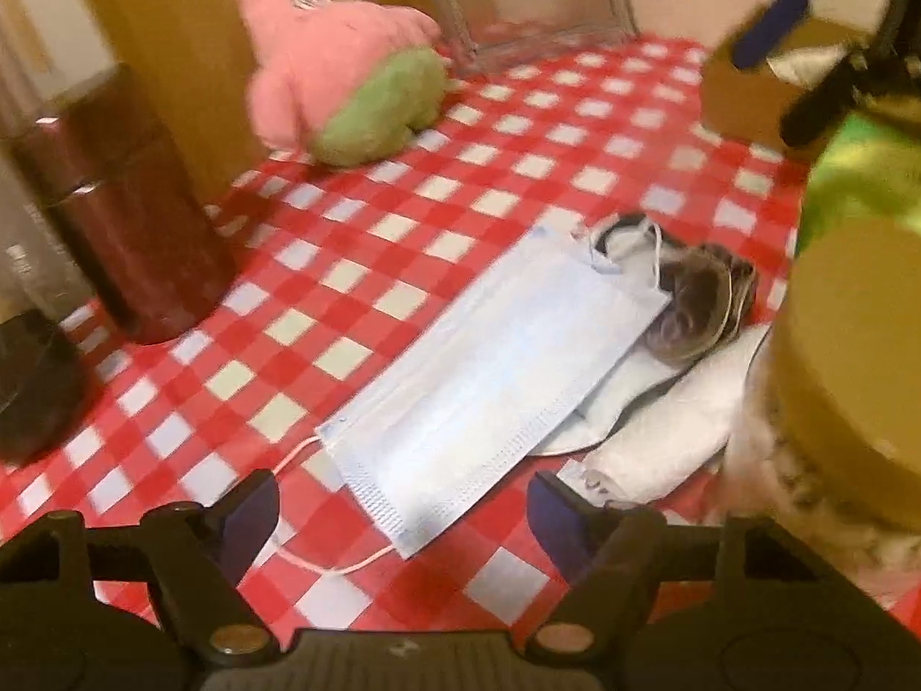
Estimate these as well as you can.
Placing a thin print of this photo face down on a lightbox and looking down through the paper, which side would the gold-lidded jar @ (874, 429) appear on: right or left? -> left
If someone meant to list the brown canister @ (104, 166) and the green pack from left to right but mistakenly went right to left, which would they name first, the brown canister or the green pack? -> the green pack
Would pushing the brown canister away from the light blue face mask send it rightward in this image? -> no
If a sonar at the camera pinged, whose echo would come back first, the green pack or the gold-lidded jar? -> the gold-lidded jar
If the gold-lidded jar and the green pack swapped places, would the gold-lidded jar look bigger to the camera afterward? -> no
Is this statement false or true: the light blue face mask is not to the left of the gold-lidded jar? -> false
